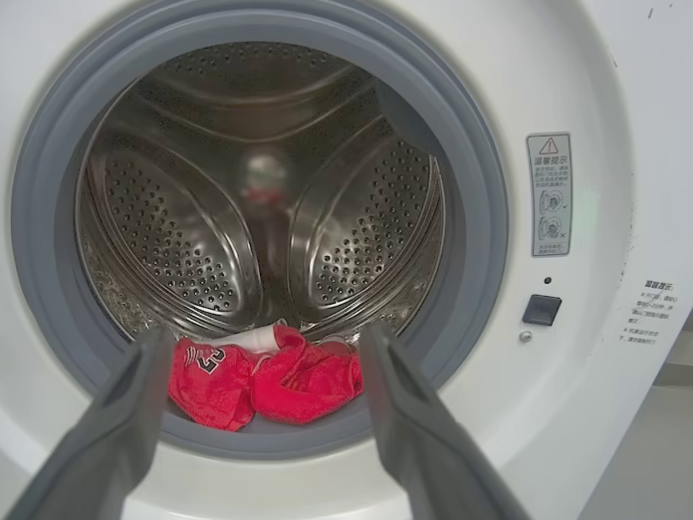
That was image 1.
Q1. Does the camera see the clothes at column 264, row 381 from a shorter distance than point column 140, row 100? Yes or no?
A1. Yes

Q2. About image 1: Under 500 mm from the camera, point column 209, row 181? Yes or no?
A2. No

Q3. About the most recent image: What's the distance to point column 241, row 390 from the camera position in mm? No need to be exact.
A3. Around 412 mm

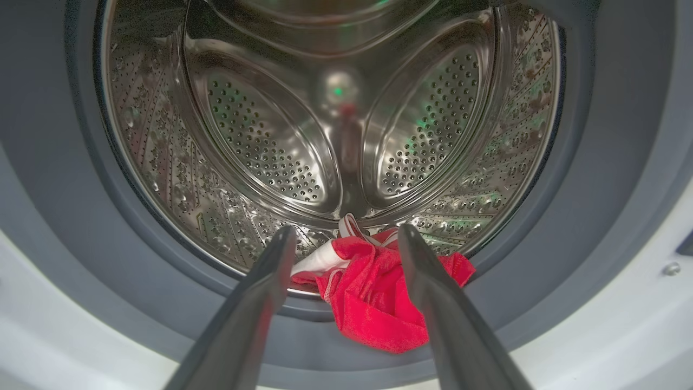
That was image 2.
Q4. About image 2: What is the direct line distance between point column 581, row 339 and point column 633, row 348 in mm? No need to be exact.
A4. Around 29 mm

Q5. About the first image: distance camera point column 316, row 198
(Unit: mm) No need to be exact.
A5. Around 683 mm

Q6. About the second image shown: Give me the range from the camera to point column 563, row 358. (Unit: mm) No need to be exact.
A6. Around 179 mm

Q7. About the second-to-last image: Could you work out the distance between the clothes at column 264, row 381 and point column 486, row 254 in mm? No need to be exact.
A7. Around 206 mm

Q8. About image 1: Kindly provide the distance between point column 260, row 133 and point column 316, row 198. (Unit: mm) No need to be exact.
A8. Around 115 mm

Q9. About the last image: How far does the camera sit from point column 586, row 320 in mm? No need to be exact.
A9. Around 165 mm

